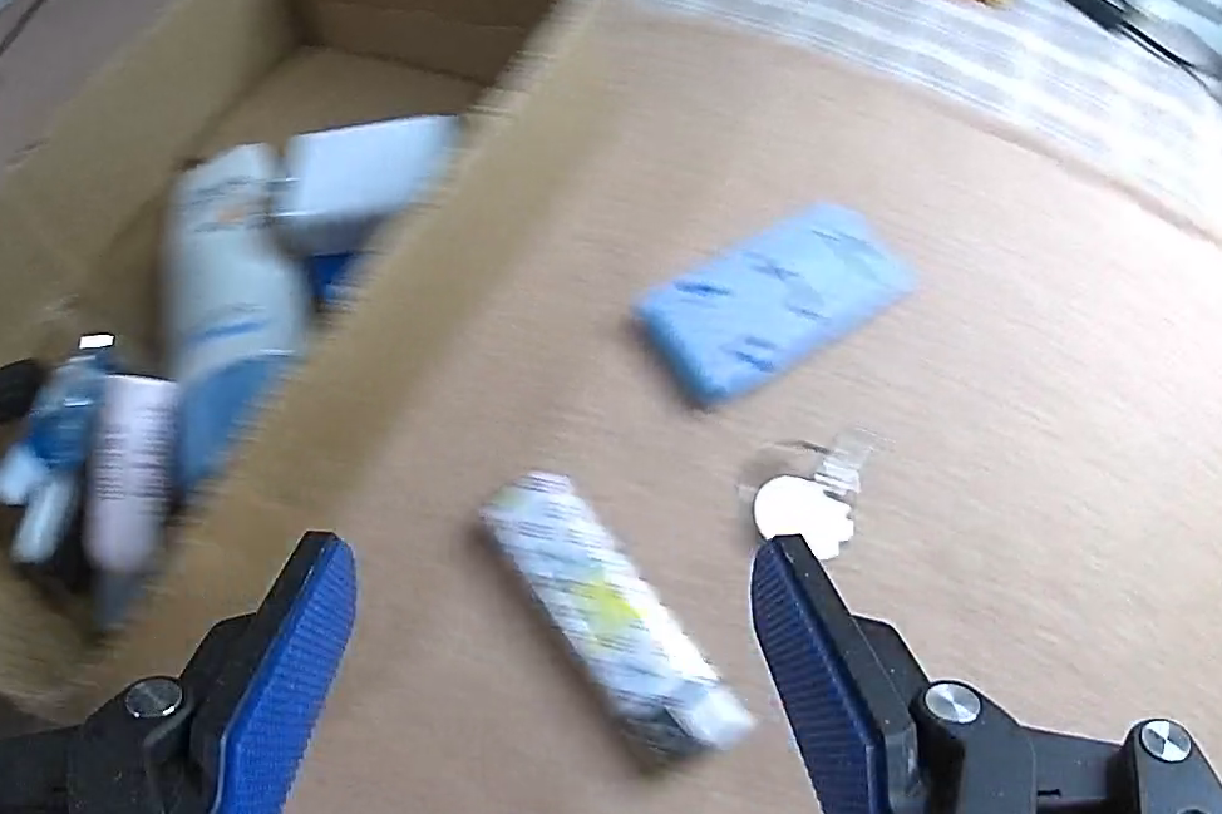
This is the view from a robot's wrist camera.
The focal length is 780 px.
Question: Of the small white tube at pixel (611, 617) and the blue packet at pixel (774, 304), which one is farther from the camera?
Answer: It would be the blue packet.

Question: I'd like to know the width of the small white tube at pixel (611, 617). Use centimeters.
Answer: It's about 2.6 cm across.

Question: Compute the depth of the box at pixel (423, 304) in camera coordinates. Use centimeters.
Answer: About 19.7 cm.

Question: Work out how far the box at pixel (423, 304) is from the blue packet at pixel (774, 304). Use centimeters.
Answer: About 9.9 cm apart.

